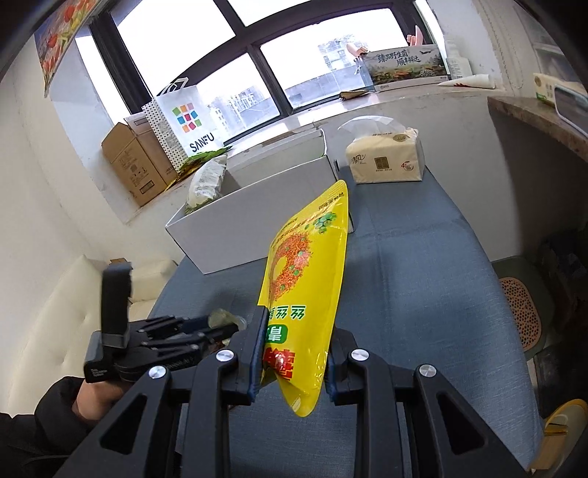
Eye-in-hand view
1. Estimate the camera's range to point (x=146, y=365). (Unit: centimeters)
~14.6 cm
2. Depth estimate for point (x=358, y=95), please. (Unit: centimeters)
~62.2 cm
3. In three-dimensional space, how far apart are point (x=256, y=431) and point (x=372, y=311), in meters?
~0.166 m
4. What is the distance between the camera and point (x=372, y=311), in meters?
~0.214 m
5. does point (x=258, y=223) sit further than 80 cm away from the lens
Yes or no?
no
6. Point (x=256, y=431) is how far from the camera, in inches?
~6.4 in
